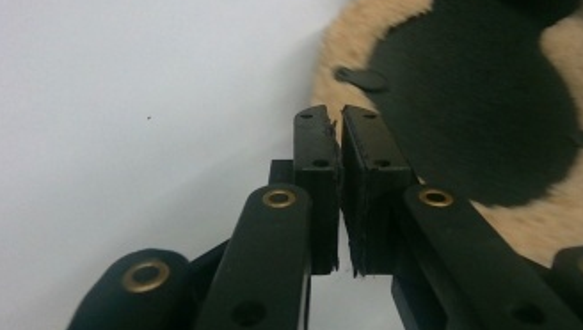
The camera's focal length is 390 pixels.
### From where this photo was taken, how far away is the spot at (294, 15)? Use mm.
190 millimetres

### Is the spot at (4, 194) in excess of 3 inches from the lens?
yep

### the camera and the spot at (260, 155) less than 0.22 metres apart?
yep

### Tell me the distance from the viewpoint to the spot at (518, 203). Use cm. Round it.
13 centimetres

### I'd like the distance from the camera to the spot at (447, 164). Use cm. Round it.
14 centimetres

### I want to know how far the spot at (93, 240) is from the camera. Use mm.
140 millimetres

